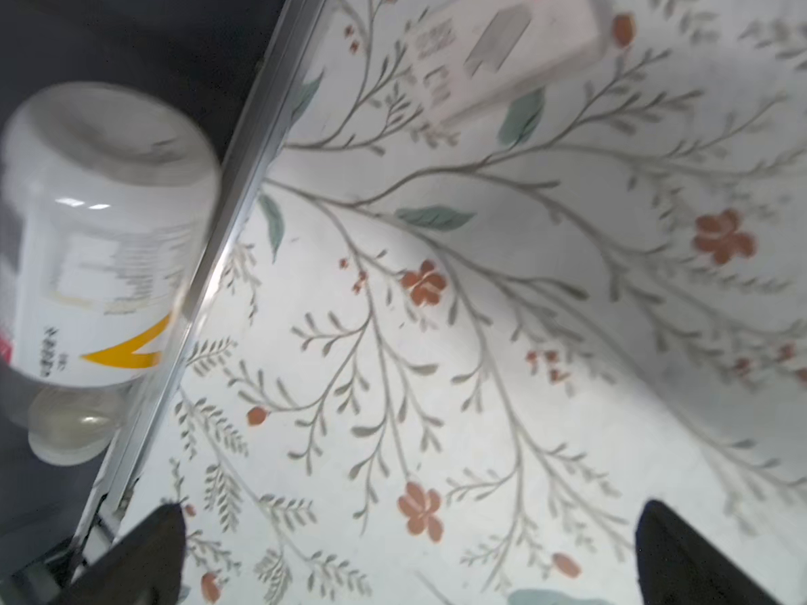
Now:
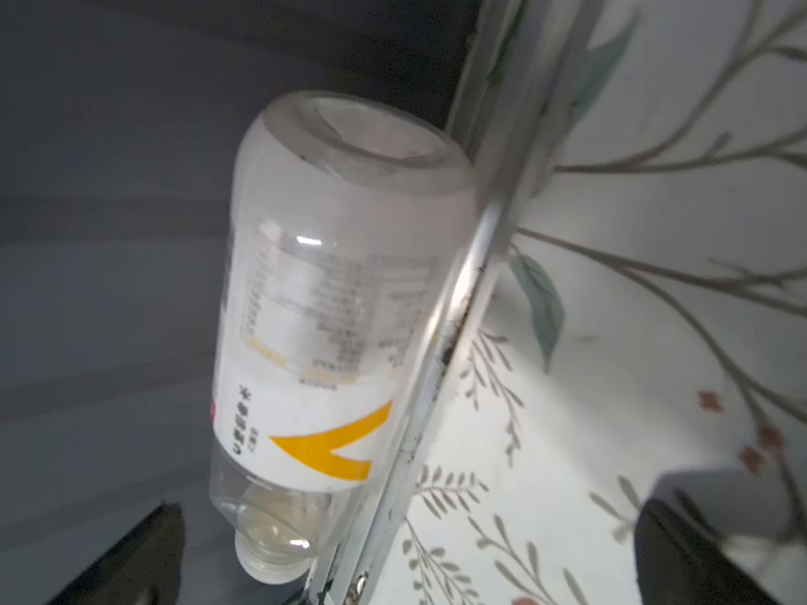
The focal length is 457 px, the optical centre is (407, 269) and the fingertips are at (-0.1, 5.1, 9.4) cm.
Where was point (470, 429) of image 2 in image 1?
[228, 308]
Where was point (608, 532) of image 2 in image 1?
[300, 348]
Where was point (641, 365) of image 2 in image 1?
[317, 250]
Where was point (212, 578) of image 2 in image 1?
out of view
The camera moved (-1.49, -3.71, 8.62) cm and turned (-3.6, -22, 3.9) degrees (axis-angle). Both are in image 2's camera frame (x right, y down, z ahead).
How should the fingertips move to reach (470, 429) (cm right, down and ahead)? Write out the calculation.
Match in image 1: (228, 308)
Lens distortion: small
Corrected for the turn = (228, 308) rotated by (3.6, 22, -3.9) degrees = (414, 283)
Shift in y = 283 − 429 = -146 px
Pixels from centre = 283 − 269 = 14 px
Depth = (focal length × move down − pixels from centre × move ahead) / shift = (457 × (-3.71) − 14 × 8.62) / (-146) = (-1695.47 − 120.68) / (-146) = -1816.15 / (-146) = 12.4 cm
Right of the camera ≈ 1.7 cm
Down from the camera ≈ 4.1 cm
Offset = (right, down, depth) − fingertips = (1.7, 4.1, 12.4) − (-0.1, 5.1, 9.4) = (1.8, -1.0, 3.0) cm
Would the fingertips close on that exact spot? no
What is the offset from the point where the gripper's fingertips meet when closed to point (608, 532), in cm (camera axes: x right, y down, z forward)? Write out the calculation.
Match in image 1: (300, 348)
Lens distortion: small
Corrected for the turn = (300, 348) rotated by (3.6, 22, -3.9) degrees = (483, 319)
Shift in y = 319 − 532 = -213 px
Pixels from centre = 319 − 269 = 50 px
Depth = (focal length × move down − pixels from centre × move ahead) / shift = (457 × (-3.71) − 50 × 8.62) / (-213) = (-1695.47 − 431) / (-213) = -2126.47 / (-213) = 10.0 cm
Right of the camera ≈ 4.4 cm
Down from the camera ≈ 5.4 cm
Offset = (right, down, depth) − fingertips = (4.4, 5.4, 10.0) − (-0.1, 5.1, 9.4) = (4.5, 0.3, 0.6) cm
Would the fingertips close on that exact spot? maybe
